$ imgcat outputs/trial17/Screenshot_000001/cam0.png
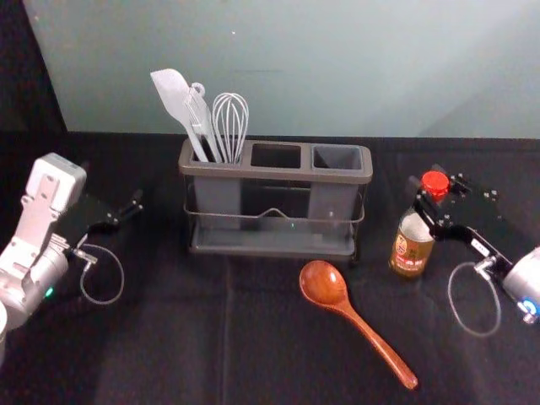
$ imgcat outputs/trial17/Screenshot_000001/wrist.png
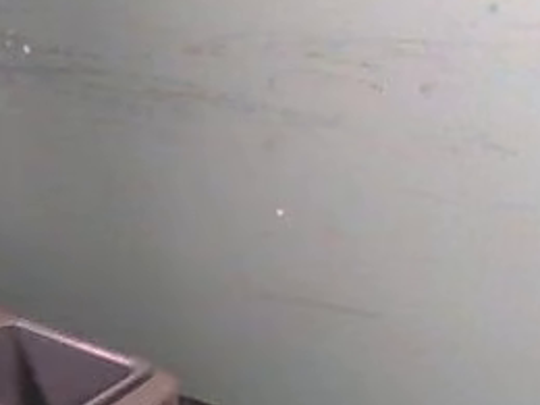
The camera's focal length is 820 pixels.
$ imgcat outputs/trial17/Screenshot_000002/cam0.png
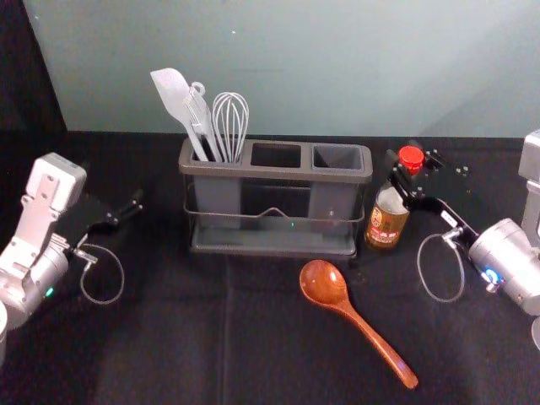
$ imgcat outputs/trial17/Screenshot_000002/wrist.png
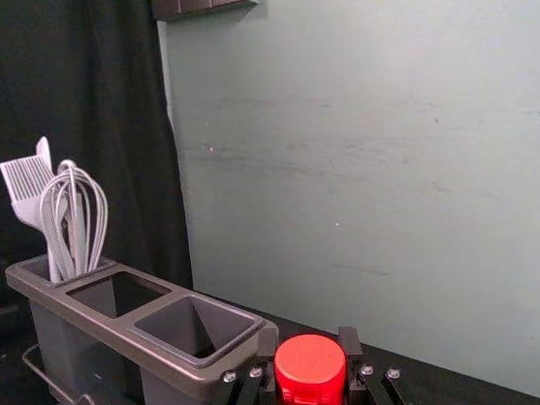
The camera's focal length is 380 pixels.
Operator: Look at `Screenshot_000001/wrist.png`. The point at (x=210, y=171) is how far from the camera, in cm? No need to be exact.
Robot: approx. 84cm
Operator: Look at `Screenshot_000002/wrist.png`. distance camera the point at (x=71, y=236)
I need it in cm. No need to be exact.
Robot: approx. 31cm
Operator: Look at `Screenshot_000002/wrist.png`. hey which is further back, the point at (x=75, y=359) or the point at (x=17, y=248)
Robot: the point at (x=17, y=248)
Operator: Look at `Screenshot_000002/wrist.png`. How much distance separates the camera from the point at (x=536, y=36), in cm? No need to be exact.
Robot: approx. 52cm
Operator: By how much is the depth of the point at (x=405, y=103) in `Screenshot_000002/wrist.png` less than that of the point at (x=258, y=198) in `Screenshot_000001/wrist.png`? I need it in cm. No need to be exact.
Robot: 19cm
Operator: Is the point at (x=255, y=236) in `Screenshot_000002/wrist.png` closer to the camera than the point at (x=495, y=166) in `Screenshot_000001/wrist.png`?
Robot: no
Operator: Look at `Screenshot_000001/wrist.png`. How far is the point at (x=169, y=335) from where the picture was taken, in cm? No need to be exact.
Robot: approx. 92cm
